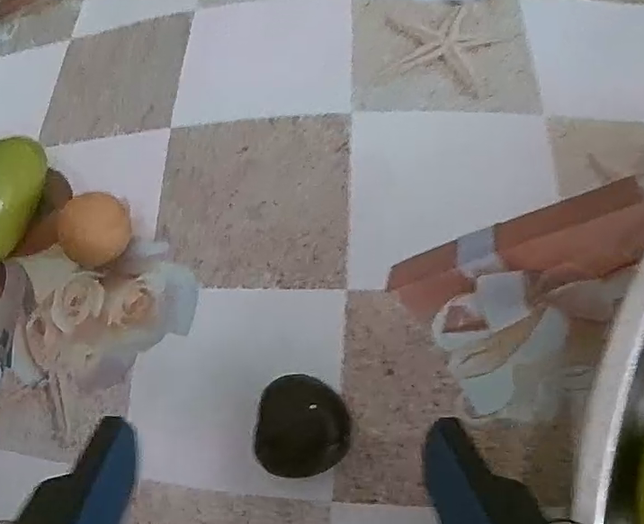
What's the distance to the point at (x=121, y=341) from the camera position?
The camera is 16.8 centimeters from the point at (x=121, y=341).
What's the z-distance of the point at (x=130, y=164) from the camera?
Roughly 19.1 centimeters from the viewpoint.
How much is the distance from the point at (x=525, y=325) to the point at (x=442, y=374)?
About 2.8 centimeters.
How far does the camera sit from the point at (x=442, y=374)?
Around 14.7 centimeters.
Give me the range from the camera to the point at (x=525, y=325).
14.8 centimeters.
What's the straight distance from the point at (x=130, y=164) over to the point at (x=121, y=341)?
Roughly 6.6 centimeters.
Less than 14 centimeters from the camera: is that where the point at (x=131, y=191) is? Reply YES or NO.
NO
